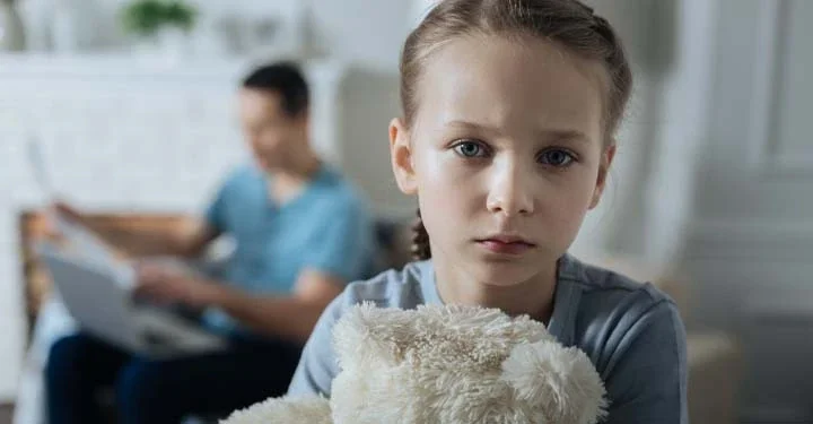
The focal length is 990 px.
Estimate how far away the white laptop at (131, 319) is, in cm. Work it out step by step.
Edge pixels: (43, 245), (223, 350)
Physical size ≈ 43.1 cm
Apparent size = √((223 - 43)² + (350 - 245)²) = 208 px
Distance = focal length × physical size / apparent size = 990 × 43.1 / 208 = 205.1 cm
